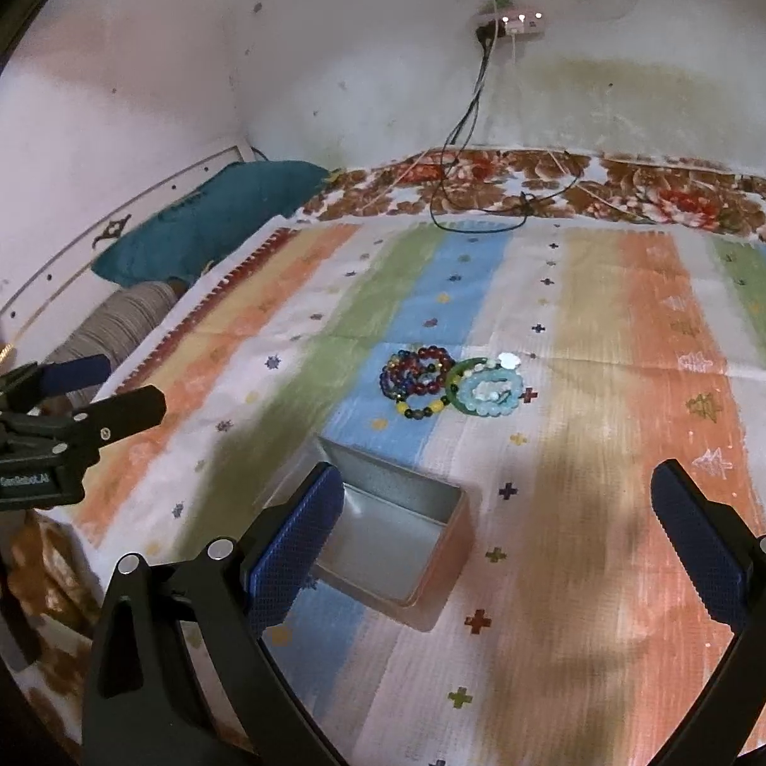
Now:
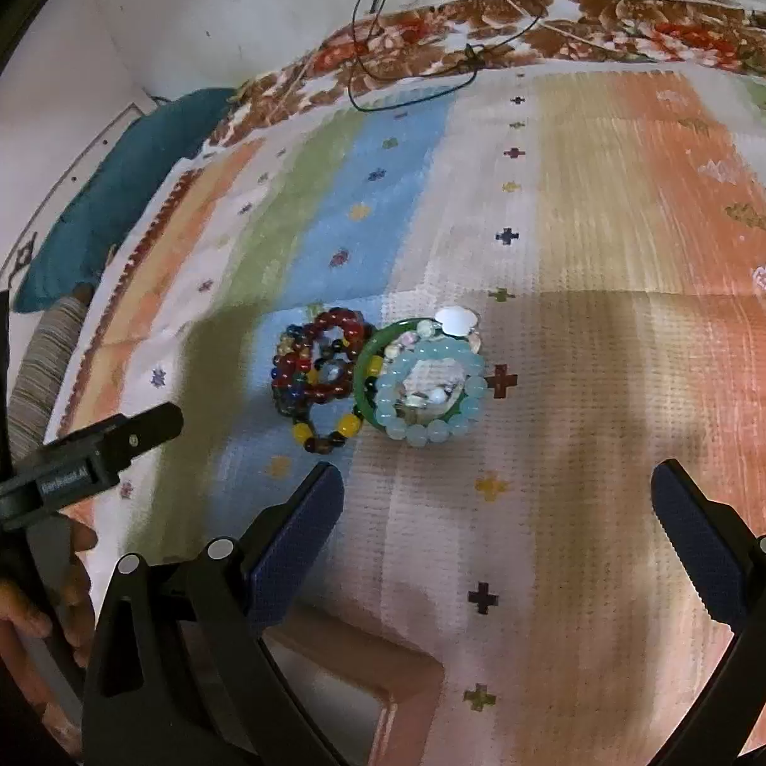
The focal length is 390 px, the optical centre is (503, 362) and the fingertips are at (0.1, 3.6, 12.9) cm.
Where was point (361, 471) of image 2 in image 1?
[442, 426]
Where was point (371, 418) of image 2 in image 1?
[453, 402]
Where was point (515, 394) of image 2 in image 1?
[535, 401]
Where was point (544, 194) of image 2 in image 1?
[562, 307]
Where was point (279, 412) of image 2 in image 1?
[385, 395]
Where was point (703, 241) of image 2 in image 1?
[650, 340]
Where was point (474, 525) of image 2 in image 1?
[507, 455]
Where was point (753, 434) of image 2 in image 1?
[667, 435]
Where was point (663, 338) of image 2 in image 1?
[618, 384]
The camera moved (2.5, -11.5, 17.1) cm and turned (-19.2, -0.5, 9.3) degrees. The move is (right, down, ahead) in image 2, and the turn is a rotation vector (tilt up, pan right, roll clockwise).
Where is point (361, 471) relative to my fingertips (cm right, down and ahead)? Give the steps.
In image 1: (442, 426)
Lens distortion: small
With the camera's turn undone = (442, 426) rotated by (19.2, 0.5, -9.3) degrees = (446, 303)
Disparity in y = 303 - 471 = -168 px
Pixels from centre = 303 - 362 = -59 px
Depth = (focal length · move down - pixels from centre · move ahead) / disparity = (390 · (-11.5) - (-59) · 17.1) / (-168) = (-4485 - (-1008.9)) / (-168) = -3476.1 / (-168) = 20.7 cm
Right of the camera ≈ -8.2 cm
Down from the camera ≈ 6.3 cm
From the fingertips = (right, down, depth) - fingertips = (-8.2, 6.3, 20.7) - (0.1, 3.6, 12.9) = (-8.3, 2.7, 7.8) cm
Is that point where the fingertips would close? no
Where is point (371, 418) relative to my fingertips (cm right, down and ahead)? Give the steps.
In image 1: (453, 402)
Lens distortion: small
With the camera's turn undone = (453, 402) rotated by (19.2, 0.5, -9.3) degrees = (452, 278)
Disparity in y = 278 - 418 = -140 px
Pixels from centre = 278 - 362 = -84 px
Depth = (focal length · move down - pixels from centre · move ahead) / disparity = (390 · (-11.5) - (-84) · 17.1) / (-140) = (-4485 - (-1436.4)) / (-140) = -3048.6 / (-140) = 21.8 cm
Right of the camera ≈ -7.7 cm
Down from the camera ≈ 3.3 cm
From the fingertips = (right, down, depth) - fingertips = (-7.7, 3.3, 21.8) - (0.1, 3.6, 12.9) = (-7.8, -0.3, 8.9) cm
Is that point where the fingertips would close? no
